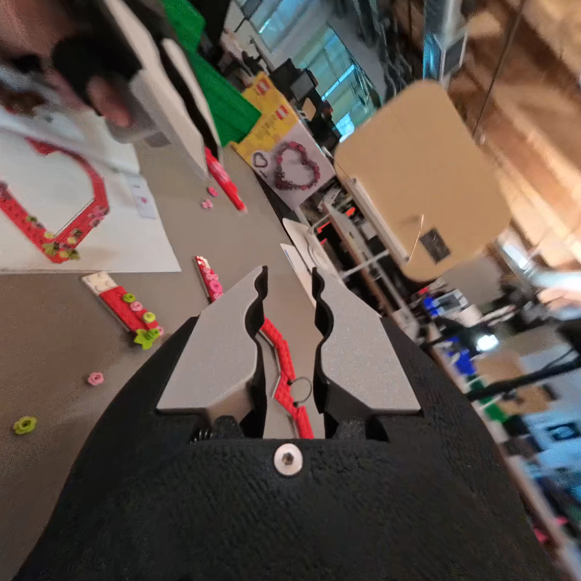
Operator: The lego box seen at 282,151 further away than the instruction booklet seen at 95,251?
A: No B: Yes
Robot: B
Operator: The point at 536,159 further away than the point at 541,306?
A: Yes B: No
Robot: A
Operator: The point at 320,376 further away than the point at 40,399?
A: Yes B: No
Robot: B
